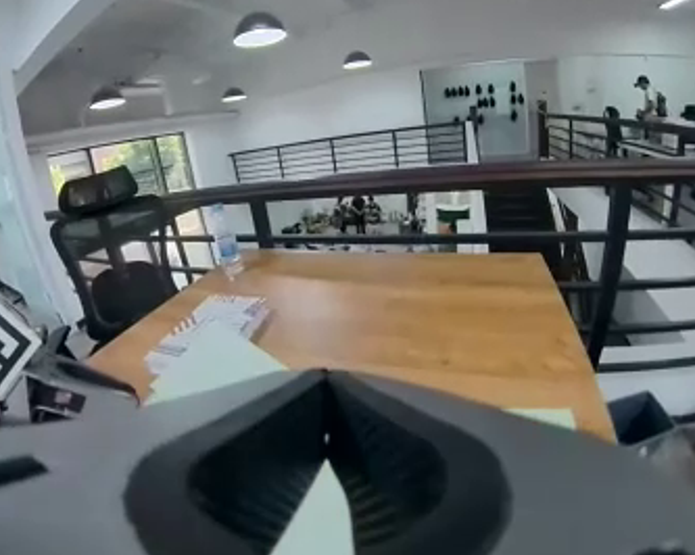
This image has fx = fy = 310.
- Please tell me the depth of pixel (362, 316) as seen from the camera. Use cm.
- Approx. 70.1 cm.
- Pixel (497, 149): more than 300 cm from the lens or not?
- Yes.
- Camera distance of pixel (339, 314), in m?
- Approx. 0.715 m.
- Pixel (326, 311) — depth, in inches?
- Approx. 28.7 in.
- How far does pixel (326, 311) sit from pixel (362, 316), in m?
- Approx. 0.085 m.
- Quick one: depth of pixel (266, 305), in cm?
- Approx. 74.8 cm.
